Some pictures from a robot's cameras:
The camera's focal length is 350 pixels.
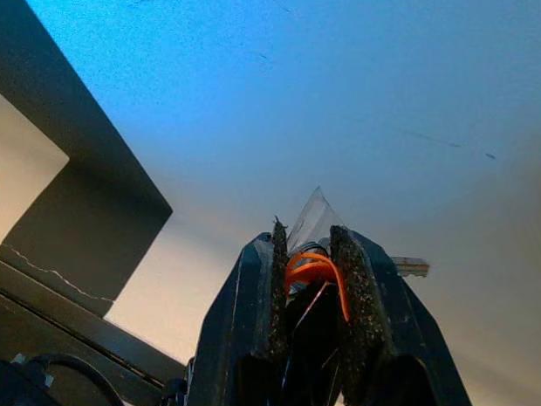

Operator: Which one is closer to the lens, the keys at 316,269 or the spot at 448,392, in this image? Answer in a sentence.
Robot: It looks like the spot at 448,392 is nearer.
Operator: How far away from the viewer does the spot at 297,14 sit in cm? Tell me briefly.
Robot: Depth: 16.8 centimetres.
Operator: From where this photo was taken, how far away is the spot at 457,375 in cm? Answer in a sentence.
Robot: The camera is 6.3 centimetres from the spot at 457,375.
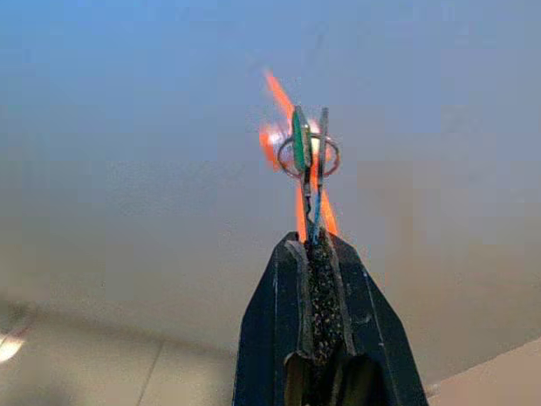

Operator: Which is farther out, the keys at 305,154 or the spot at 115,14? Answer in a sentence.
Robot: That's the spot at 115,14.
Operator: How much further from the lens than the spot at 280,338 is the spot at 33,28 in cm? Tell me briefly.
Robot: Looks like 13.3 centimetres.
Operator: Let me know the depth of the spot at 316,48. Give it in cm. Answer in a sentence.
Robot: I'd estimate 17.2 centimetres.
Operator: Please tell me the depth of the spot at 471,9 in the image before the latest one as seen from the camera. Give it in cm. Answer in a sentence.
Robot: It's about 12.8 centimetres away.
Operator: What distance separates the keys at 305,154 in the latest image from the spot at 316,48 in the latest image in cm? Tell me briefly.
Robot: Roughly 8.5 centimetres.
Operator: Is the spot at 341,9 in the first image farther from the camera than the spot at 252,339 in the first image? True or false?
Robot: true
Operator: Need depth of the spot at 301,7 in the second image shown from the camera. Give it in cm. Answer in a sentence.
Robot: It's about 16.2 centimetres away.
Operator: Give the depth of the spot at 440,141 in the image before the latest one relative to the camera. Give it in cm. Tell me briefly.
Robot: About 18.2 centimetres.
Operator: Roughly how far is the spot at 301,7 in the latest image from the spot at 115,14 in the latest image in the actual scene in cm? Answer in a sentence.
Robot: It's about 9.9 centimetres.
